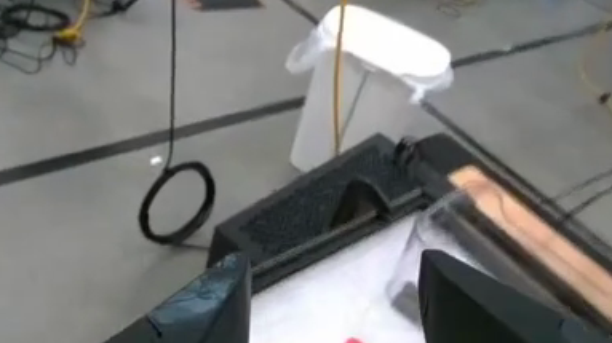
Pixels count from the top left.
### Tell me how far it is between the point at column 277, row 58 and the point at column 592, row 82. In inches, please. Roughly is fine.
approx. 92in

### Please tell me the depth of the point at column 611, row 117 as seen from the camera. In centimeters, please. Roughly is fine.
approx. 336cm

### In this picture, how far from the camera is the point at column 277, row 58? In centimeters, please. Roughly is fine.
approx. 280cm

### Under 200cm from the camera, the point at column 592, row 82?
nope

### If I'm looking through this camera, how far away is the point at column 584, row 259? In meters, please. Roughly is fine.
approx. 0.76m

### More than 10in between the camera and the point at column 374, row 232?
yep

